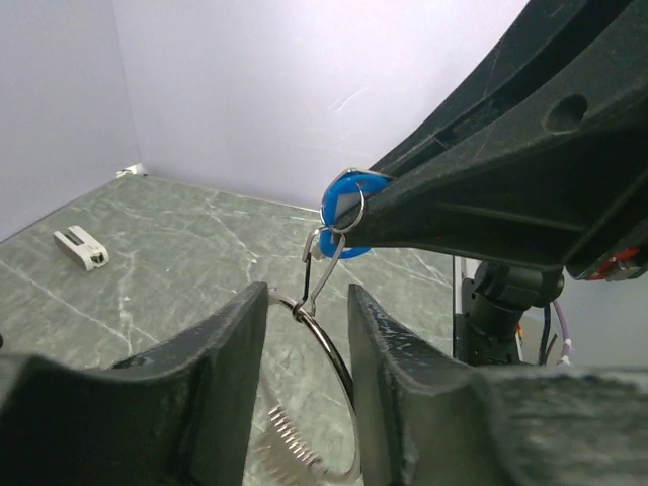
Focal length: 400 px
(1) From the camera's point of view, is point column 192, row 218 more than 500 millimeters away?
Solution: Yes
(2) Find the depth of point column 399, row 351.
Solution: 85 millimeters
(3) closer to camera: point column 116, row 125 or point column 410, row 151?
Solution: Point column 410, row 151
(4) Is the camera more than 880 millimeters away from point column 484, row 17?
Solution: No
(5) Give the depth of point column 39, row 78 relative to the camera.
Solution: 646 millimeters
